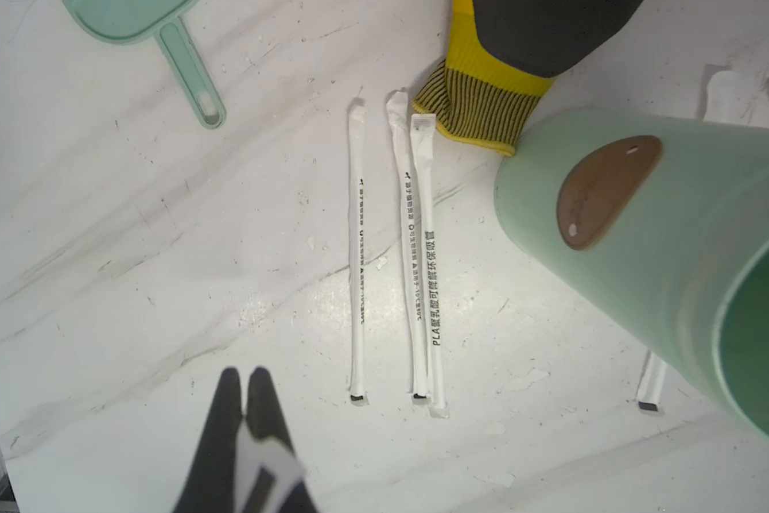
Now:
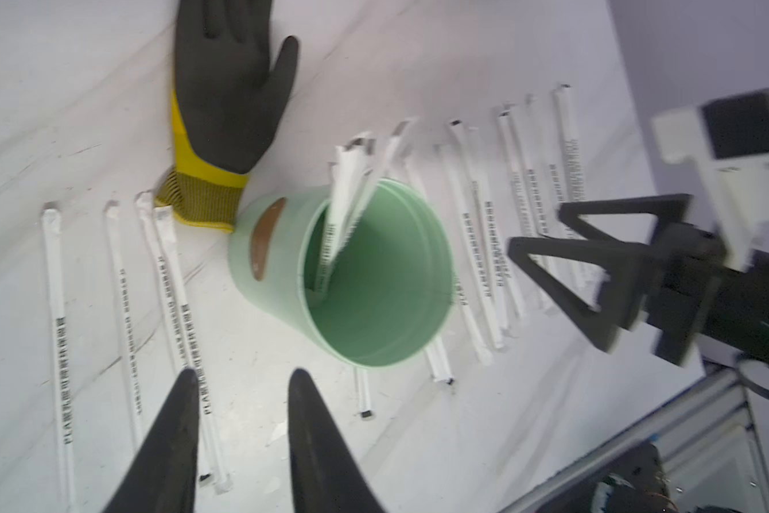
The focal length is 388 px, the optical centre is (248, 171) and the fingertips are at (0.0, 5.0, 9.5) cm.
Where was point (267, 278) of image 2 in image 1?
[592, 249]
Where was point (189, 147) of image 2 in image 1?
[474, 35]
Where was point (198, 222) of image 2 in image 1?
[467, 138]
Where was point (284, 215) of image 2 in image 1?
[658, 169]
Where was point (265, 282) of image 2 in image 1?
[587, 251]
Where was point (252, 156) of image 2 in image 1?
[575, 50]
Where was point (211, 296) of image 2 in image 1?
[463, 226]
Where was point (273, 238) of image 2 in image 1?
[632, 200]
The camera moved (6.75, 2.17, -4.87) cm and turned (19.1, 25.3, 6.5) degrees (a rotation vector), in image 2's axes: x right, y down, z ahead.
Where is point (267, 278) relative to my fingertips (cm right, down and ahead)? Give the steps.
Same point in image 1: (592, 249)
Lens distortion: small
With the camera's turn undone = (592, 249) rotated by (-19.1, -25.3, -6.5) degrees = (390, 335)
Parallax in x = 390 - 267 = 123 px
Pixels from centre = 390 - 248 = 142 px
Depth = (focal length × move right - pixels from centre × move ahead) / parallax = (388 × 6.75 - 142 × (-4.87)) / 123 = (2619 - (-691.54)) / 123 = 3310.54 / 123 = 26.9 cm
Right of the camera ≈ 1.3 cm
Down from the camera ≈ 7.0 cm
From the fingertips = (right, down, depth) - fingertips = (1.3, 7.0, 26.9) - (0.0, 5.0, 9.5) = (1.3, 2.0, 17.4) cm
Would the fingertips close on that exact spot? no
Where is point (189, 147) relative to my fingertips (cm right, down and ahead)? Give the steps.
Same point in image 1: (474, 35)
Lens distortion: small
With the camera's turn undone = (474, 35) rotated by (-19.1, -25.3, -6.5) degrees = (267, 168)
Parallax in x = 267 - 189 = 78 px
Pixels from centre = 267 - 248 = 19 px
Depth = (focal length × move right - pixels from centre × move ahead) / parallax = (388 × 6.75 - 19 × (-4.87)) / 78 = (2619 - (-92.53)) / 78 = 2711.53 / 78 = 34.8 cm
Right of the camera = (x - centre x) × depth / focal length = (189 - 248) × 34.8 / 388 = -5.3 cm
Down from the camera = (y - centre y) × depth / focal length = (147 - 171) × 34.8 / 388 = -2.2 cm
From the fingertips = (right, down, depth) - fingertips = (-5.3, -2.2, 34.8) - (0.0, 5.0, 9.5) = (-5.3, -7.2, 25.3) cm
Would the fingertips close on that exact spot? no
